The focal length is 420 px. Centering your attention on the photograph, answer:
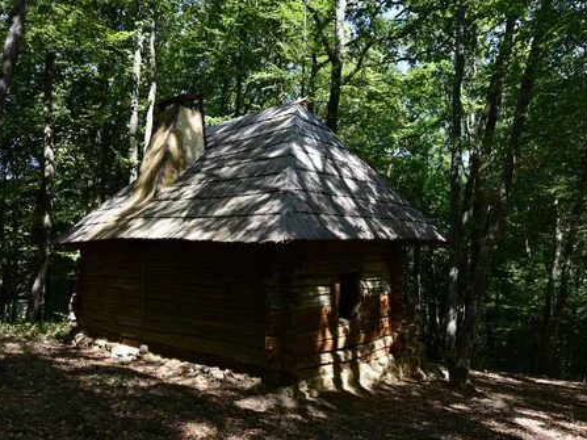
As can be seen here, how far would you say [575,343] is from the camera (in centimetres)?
2364

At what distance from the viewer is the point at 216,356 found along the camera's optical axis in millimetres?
8428

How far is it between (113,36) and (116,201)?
21.3ft

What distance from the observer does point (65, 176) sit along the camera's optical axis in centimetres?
2010

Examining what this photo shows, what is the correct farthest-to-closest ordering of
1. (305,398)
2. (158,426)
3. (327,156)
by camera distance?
(327,156), (305,398), (158,426)

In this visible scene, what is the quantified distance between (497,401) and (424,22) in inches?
452

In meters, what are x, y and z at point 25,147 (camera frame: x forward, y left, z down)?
(20.98, 13.67, -3.68)

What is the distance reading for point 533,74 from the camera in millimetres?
8983

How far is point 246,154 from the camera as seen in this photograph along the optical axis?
970 centimetres

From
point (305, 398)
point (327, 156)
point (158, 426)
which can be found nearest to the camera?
point (158, 426)

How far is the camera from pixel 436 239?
10.0 metres

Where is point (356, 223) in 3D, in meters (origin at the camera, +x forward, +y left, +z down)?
(8.27, -1.23, 0.08)

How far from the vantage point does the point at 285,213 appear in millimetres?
7105

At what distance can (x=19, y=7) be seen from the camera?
33.5ft

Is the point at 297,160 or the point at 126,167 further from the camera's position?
the point at 126,167

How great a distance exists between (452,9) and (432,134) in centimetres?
858

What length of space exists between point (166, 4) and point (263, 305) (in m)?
13.6

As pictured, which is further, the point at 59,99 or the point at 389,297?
the point at 59,99

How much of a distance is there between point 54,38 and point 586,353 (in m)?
29.5

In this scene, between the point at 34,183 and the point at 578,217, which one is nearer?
the point at 578,217

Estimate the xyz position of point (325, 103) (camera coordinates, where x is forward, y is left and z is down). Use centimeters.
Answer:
(2061, -153, -573)

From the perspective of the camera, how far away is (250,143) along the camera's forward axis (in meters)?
10.1

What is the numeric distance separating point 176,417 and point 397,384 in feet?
19.1
